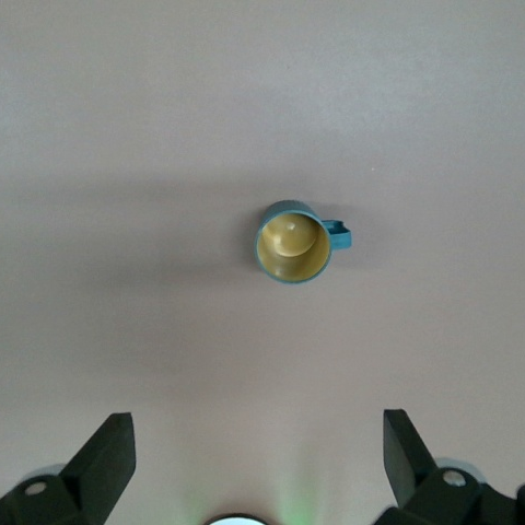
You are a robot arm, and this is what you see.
how far ahead of the gripper tips is the cup along its axis
=> Approximately 379 millimetres.
For a straight-on approach to the cup, what lateral and vertical repositioning does the gripper need first?
=> 25 millimetres right and 43 millimetres up, then it's aligned.
